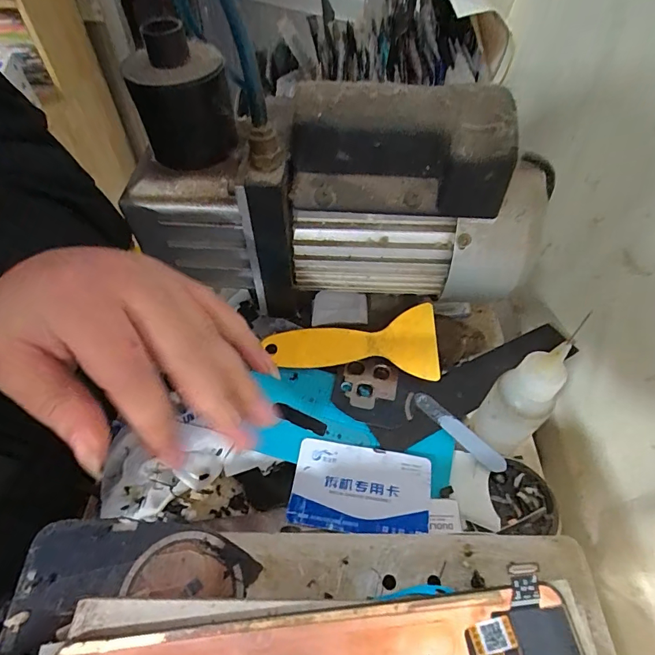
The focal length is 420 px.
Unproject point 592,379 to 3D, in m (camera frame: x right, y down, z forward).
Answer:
(0.217, 0.042, 0.347)

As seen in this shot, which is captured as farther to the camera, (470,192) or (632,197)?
(632,197)

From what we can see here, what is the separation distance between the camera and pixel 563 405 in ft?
1.246

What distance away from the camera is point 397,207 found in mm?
265

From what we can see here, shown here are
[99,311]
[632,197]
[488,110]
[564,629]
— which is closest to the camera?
[564,629]

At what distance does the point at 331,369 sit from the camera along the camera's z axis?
1.060ft

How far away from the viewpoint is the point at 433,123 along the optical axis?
0.242 meters

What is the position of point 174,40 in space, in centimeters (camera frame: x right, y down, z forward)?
(-8.2, -15.4, 22.8)

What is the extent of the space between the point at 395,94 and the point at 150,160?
152 mm

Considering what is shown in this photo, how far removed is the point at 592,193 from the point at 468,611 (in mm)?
350

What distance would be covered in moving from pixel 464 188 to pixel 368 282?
93 mm

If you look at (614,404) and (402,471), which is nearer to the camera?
(402,471)

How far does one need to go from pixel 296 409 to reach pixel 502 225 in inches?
7.32

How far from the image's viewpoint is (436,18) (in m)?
0.538

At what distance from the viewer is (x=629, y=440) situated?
0.304 metres

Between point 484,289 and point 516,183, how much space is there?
0.238 ft

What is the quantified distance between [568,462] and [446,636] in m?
0.289

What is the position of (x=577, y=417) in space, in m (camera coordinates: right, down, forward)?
(0.214, 0.077, 0.363)

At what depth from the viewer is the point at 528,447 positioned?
1.000 feet

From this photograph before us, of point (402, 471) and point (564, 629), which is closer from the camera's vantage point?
point (564, 629)

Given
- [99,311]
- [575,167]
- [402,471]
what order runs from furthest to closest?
[575,167] > [402,471] > [99,311]

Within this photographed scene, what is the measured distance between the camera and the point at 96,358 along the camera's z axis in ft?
0.567

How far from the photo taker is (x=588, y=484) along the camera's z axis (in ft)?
1.114
